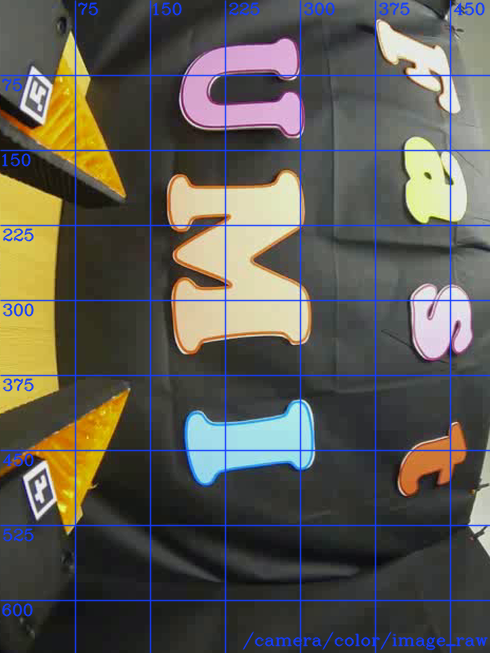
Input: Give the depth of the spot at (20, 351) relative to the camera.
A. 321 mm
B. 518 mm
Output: B
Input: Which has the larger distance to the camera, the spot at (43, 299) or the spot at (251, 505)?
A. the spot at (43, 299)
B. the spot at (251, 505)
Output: B
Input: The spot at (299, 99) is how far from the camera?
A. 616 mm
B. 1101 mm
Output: A
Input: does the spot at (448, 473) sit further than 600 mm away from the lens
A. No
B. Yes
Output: B
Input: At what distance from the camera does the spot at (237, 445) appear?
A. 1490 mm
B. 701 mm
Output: B
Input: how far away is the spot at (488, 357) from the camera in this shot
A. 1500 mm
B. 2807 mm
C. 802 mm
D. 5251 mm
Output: C
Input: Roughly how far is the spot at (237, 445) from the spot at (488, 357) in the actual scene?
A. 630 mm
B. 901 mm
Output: B
